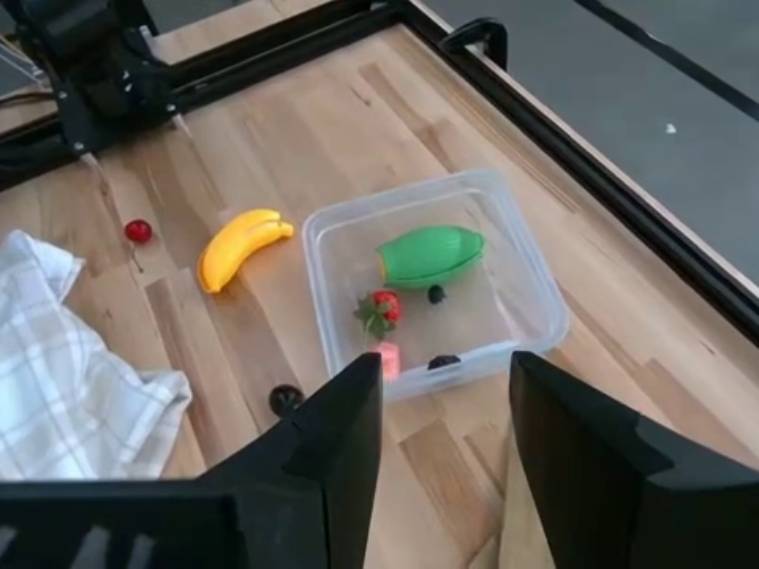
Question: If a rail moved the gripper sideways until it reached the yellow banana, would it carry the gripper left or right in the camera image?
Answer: Left.

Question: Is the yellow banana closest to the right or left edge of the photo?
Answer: Left.

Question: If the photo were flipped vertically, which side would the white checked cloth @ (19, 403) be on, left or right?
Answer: Left.

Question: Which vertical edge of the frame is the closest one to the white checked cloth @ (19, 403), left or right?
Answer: Left.

